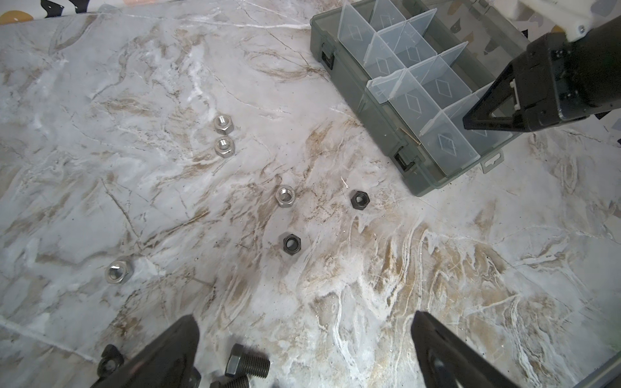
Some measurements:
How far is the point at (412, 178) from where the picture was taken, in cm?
~28.7 cm
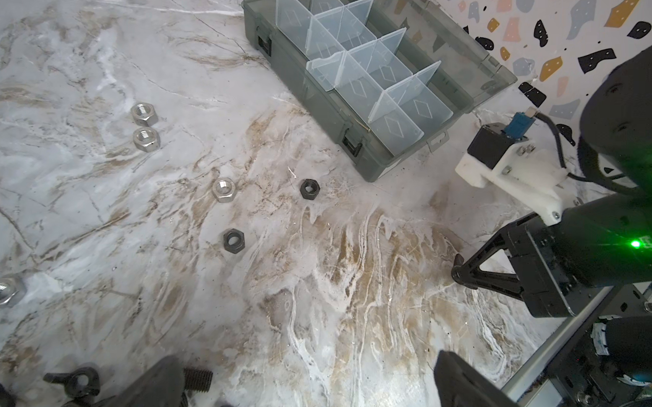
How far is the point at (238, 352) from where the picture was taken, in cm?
~22.3 cm
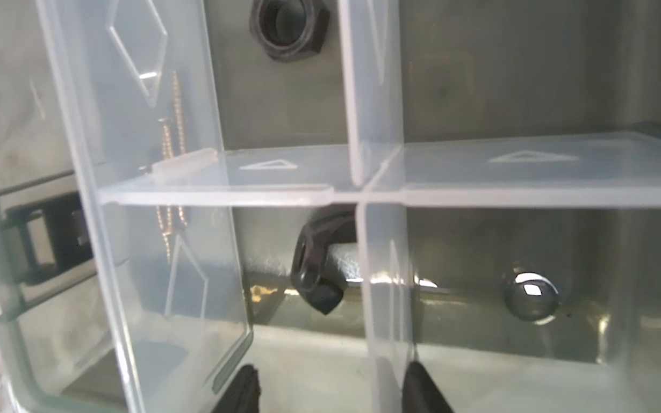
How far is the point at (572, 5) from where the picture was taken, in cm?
~9.1 cm
